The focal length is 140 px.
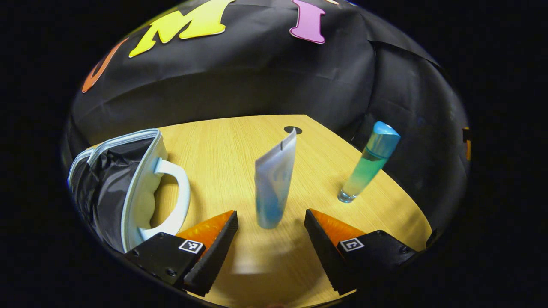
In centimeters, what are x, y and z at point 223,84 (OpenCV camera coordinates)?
(-14.8, -23.8, 33.1)

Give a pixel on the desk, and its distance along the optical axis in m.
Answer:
(222, 145), 0.275 m

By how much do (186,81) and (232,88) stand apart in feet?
0.497

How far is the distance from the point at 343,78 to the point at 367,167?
20.65 inches

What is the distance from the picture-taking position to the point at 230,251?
111mm

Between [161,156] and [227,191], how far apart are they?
0.468 ft

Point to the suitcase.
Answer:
(128,179)

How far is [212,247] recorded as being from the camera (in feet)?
0.222

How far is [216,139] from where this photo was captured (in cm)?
29.5

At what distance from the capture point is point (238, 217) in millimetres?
152

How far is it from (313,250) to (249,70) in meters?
0.482

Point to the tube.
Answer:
[274,182]

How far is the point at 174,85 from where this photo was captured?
0.265 meters

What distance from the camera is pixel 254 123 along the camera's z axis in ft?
1.238

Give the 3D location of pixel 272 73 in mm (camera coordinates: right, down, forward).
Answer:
(-2, -296, 357)

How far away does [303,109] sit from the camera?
48.5 cm

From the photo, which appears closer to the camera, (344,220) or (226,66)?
(344,220)

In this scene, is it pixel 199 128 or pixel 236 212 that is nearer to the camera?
pixel 236 212

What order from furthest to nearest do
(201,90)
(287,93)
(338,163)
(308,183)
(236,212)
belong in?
(287,93)
(201,90)
(338,163)
(308,183)
(236,212)

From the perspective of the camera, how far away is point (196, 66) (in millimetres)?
259
